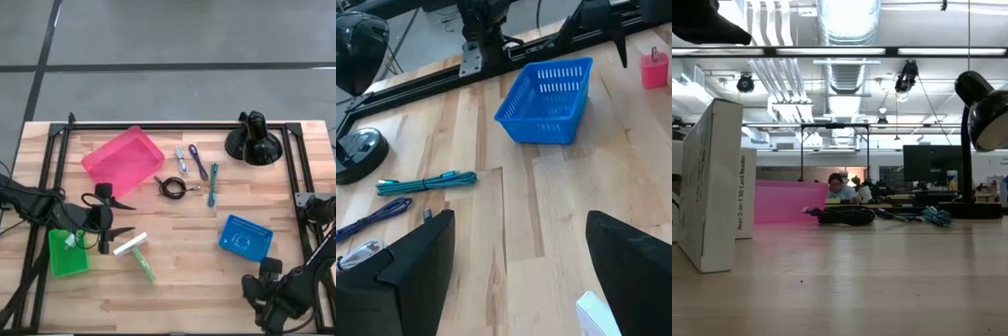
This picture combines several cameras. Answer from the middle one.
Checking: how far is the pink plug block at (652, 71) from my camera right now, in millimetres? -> Roughly 433 mm.
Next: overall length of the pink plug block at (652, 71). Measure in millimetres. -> I'd put the pink plug block at (652, 71) at 57 mm.
